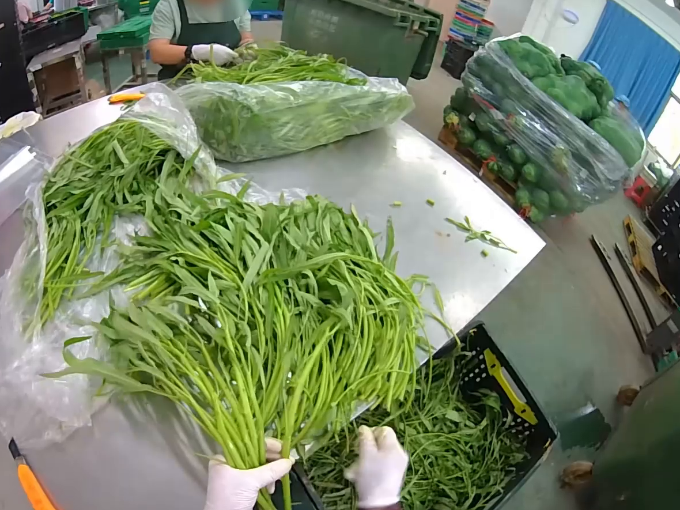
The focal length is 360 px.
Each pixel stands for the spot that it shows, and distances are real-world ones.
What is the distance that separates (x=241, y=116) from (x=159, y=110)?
0.785 feet

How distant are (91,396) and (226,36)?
1.423 metres

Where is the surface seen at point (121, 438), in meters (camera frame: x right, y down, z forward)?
(-0.303, 0.250, 0.376)

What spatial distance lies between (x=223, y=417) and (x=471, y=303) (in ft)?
1.889

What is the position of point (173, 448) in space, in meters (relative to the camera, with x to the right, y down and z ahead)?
(-0.225, 0.262, 0.392)

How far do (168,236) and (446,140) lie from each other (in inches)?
112.72

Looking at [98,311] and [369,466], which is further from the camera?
[98,311]

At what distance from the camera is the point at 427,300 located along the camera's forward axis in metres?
0.684

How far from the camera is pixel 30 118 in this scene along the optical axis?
115.0 cm

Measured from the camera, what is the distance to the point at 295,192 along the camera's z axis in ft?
2.592

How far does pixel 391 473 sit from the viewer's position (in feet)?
1.187

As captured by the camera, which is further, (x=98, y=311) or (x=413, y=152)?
(x=413, y=152)

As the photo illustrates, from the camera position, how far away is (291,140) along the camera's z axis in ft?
2.858

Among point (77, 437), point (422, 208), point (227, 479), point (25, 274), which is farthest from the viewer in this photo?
point (422, 208)

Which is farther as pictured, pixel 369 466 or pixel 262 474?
pixel 369 466

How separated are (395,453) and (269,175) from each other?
2.376 ft

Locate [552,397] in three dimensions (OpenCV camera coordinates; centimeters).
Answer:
(126.8, 76.0, 166.8)

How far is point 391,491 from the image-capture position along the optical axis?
0.349m

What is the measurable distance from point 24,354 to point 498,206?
1.218 m

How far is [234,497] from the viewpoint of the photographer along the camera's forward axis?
0.925ft

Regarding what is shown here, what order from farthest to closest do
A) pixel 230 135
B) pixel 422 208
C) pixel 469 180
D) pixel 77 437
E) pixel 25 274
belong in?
1. pixel 469 180
2. pixel 422 208
3. pixel 230 135
4. pixel 25 274
5. pixel 77 437

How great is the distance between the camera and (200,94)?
2.525ft

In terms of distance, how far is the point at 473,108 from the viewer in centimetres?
257.6
